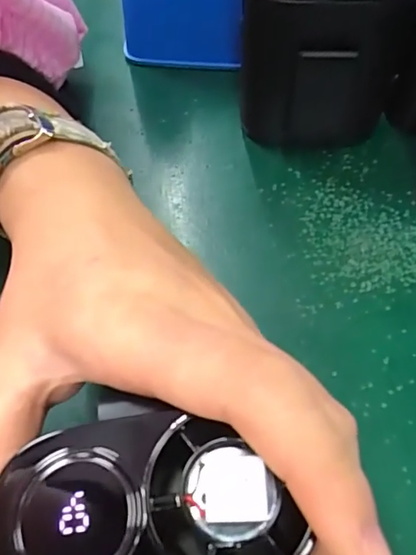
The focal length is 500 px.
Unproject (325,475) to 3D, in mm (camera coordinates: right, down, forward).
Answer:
(20, 34, 86)

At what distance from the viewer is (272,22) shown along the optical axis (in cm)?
20.0

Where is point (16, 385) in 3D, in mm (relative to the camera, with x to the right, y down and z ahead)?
(-51, 29, 133)

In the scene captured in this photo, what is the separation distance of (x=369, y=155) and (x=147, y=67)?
132 mm

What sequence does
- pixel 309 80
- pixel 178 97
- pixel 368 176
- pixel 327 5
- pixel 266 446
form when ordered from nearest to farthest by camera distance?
pixel 266 446, pixel 327 5, pixel 309 80, pixel 368 176, pixel 178 97

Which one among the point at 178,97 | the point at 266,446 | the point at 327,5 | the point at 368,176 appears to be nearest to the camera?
the point at 266,446

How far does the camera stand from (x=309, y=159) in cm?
24.7

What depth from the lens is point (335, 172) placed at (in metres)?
0.242

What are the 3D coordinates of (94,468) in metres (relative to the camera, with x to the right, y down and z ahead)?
(-0.023, 0.039, 0.101)

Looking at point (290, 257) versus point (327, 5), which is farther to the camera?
point (290, 257)

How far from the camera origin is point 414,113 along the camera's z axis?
24.4 centimetres

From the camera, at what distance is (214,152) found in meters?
0.252

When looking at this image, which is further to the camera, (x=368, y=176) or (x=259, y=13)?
(x=368, y=176)

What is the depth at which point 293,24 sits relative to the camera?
0.637 ft

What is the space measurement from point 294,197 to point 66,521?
0.176 meters

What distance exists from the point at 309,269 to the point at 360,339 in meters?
0.037

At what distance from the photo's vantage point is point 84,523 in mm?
97

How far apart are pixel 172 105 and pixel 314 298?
0.131 m

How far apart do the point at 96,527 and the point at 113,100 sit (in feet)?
0.758

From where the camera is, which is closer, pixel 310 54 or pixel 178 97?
pixel 310 54

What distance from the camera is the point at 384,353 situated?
19.6 cm

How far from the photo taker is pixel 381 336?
20.0 cm
